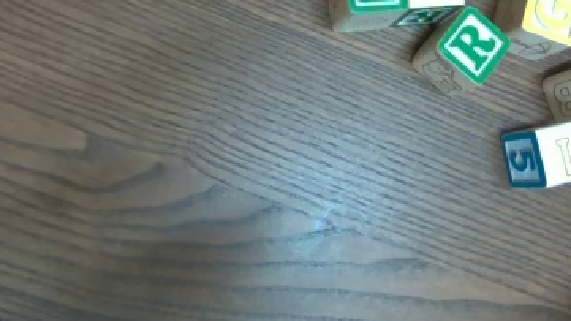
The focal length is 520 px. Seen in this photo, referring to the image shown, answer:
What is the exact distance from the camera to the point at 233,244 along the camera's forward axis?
259 millimetres

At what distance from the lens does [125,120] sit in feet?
0.834

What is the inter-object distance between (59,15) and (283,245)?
6.38 inches

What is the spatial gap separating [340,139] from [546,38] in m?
0.114

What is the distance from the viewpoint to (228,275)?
258 millimetres

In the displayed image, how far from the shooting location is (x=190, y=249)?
10.05 inches

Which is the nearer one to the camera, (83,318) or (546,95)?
(83,318)

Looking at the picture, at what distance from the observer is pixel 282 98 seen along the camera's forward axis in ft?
0.880

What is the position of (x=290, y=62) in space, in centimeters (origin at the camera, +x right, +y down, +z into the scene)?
(0.2, -5.1, 27.0)

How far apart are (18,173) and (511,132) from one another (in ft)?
0.853

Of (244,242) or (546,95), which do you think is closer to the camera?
(244,242)

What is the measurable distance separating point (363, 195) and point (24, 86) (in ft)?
0.588

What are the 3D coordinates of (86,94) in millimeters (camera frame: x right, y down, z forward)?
(-99, -33, 252)

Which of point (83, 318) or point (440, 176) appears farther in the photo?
point (440, 176)

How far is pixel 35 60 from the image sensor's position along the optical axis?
249 millimetres

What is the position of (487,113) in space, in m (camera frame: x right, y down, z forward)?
(0.111, -0.026, 0.287)

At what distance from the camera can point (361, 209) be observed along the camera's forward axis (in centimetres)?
27.2

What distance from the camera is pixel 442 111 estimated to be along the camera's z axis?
283mm

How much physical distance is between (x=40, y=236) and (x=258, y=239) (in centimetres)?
10.7

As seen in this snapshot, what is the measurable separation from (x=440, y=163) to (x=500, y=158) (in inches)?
1.39

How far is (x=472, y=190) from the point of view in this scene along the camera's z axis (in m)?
0.283
